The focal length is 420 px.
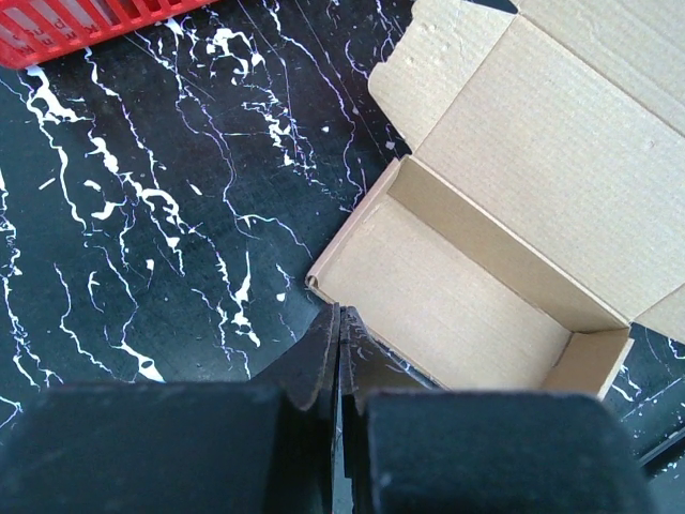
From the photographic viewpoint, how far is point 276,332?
28.2 cm

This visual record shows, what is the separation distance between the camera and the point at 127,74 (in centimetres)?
29.6

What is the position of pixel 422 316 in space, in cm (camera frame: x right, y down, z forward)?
(5.5, 3.9, 29.1)

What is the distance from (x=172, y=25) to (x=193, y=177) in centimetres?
11.8

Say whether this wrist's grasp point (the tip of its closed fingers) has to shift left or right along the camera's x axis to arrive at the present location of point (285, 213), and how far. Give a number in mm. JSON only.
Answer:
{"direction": "left", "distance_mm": 39}

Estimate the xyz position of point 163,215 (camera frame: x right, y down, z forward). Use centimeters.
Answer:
(-12.4, -3.1, 28.5)

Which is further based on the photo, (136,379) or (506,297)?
(506,297)

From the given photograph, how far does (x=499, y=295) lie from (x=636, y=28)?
172 millimetres

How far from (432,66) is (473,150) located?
52 mm

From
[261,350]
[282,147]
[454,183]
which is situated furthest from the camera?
[282,147]

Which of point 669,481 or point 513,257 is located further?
point 669,481

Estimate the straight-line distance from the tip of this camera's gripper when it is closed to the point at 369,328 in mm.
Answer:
141

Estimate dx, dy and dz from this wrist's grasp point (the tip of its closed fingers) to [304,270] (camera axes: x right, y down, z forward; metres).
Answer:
(-0.025, -0.013, 0.141)

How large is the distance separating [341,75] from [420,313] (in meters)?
0.185

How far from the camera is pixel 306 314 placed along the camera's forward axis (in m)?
0.286

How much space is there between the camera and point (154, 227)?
283 millimetres

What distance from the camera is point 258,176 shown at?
0.295 meters

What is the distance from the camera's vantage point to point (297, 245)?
29.2 centimetres

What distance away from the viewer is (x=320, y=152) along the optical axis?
302 millimetres

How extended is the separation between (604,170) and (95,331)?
1.059 feet

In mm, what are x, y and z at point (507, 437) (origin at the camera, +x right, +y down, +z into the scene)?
(12, 13, 31)

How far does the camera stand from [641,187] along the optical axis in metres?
0.225

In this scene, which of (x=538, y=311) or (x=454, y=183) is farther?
(x=538, y=311)

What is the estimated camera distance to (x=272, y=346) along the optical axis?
281mm

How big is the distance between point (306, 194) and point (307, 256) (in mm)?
45

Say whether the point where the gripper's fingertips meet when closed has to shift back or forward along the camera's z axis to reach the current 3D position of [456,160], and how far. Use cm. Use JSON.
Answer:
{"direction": "forward", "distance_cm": 9.9}

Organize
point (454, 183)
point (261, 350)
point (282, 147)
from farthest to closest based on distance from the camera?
point (282, 147), point (261, 350), point (454, 183)
